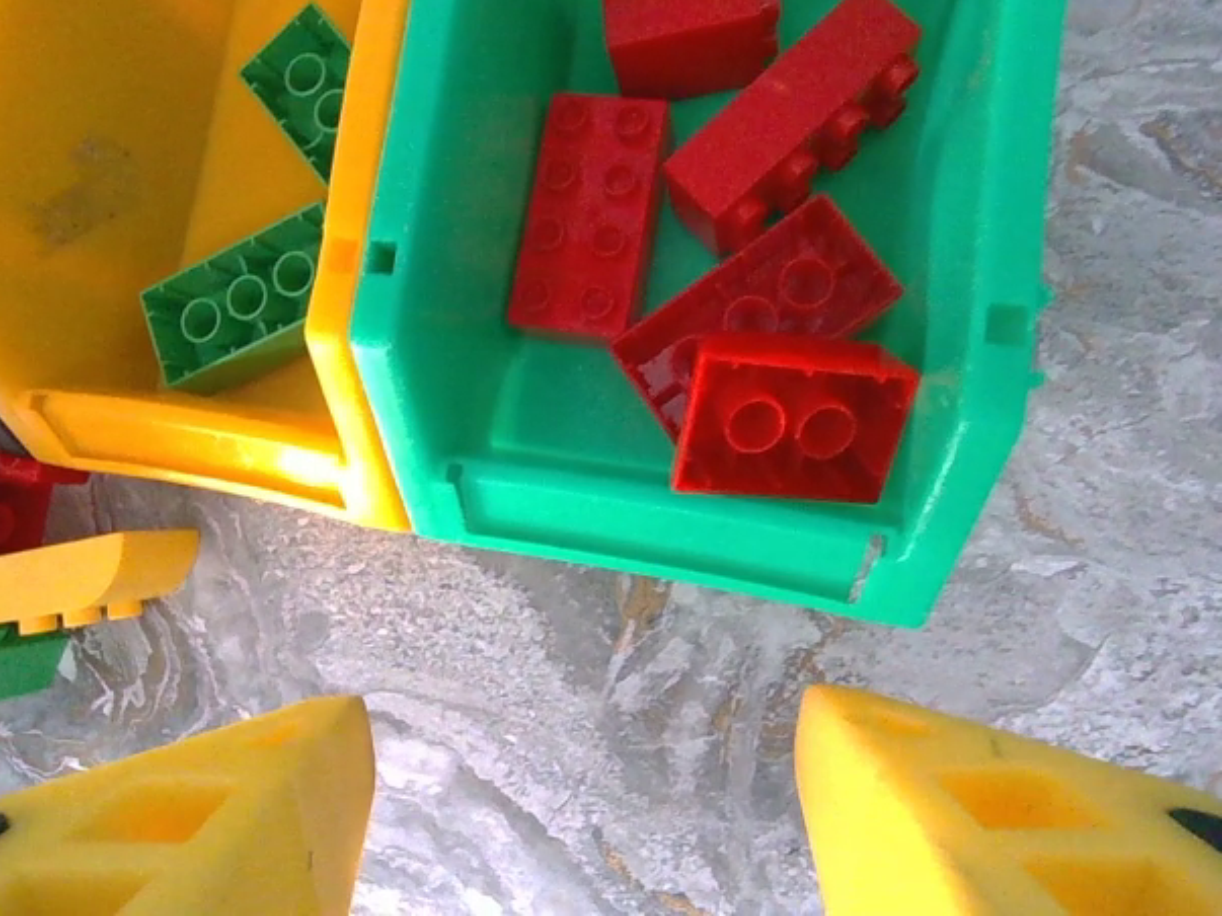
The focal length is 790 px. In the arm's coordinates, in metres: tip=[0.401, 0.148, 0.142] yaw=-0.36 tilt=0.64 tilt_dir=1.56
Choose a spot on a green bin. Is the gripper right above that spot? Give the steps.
Green bin: at (635, 531)
Where the gripper would land: (695, 630)
Gap right in the image ≈ -0.007 m
Gap up in the image ≈ 0.025 m
Image right, in the arm's axes = (cos(yaw), sin(yaw)) = (cos(-0.36), sin(-0.36)) = (0.936, -0.352)
Image up, in the arm's axes = (-sin(yaw), cos(yaw)) = (0.352, 0.936)
Move = gap right * image right + gap up * image up = -0.007 * (0.936, -0.352) + 0.025 * (0.352, 0.936) = (0.002, 0.026) m
Goal = tip + move = (0.401, 0.148) + (0.002, 0.026) = (0.403, 0.174) m
Distance to move = sqrt(0.002^2 + 0.026^2) = 0.026 m
Lined up (within 0.02 m)? 0.026 >= 0.02, so no
